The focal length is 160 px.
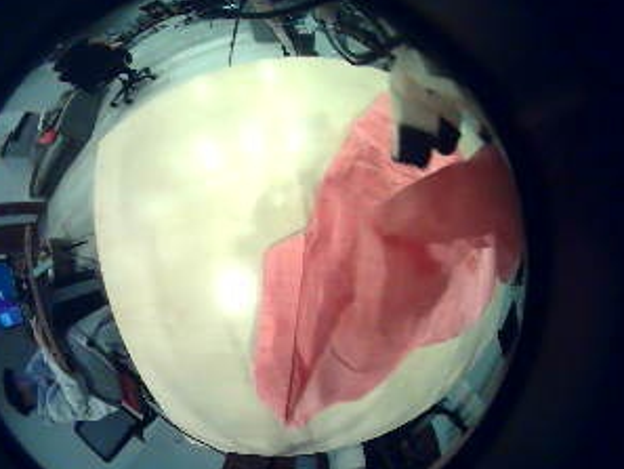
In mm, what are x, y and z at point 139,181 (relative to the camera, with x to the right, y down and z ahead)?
(-196, -81, 112)

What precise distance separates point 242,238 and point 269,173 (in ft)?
0.222

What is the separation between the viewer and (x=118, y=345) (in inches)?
9.48

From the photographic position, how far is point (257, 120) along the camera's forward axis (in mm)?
145

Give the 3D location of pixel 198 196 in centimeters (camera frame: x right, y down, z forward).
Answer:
(-10.8, -4.4, 12.9)

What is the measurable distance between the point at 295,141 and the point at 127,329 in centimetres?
34.6

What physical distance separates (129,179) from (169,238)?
0.377 ft

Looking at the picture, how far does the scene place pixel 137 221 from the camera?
11.0 cm

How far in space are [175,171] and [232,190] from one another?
75 millimetres

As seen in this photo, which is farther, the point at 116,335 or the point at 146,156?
the point at 116,335

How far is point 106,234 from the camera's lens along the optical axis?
93 millimetres

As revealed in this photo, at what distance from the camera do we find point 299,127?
15.4cm

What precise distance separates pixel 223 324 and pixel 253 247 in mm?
92

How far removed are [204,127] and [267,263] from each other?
168mm

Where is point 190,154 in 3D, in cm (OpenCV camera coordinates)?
(-12.0, -9.6, 12.9)

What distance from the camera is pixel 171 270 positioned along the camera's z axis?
0.389 ft

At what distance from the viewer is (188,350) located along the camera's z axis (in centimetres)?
11.6

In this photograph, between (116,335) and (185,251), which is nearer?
(185,251)

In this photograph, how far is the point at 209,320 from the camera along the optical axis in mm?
126

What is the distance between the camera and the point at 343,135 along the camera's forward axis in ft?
0.534
